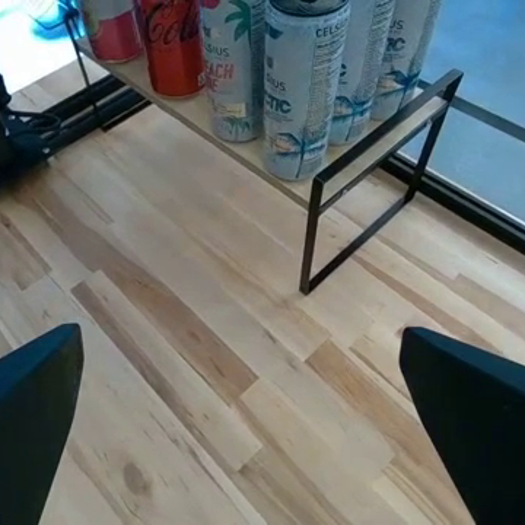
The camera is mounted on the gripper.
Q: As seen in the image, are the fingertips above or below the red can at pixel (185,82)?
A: In the image, the fingertips are below the red can at pixel (185,82).
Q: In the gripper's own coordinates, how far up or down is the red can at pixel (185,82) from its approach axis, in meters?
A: It's 0.059 m up in the gripper's frame.
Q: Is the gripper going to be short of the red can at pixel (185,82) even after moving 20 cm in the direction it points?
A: yes
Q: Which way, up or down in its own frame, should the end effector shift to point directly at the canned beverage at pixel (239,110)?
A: The gripper should go up.
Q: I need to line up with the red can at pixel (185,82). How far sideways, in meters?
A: My estimate is 0.036 m left.
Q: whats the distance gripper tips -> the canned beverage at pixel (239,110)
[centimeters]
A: Close to 35.9 cm.
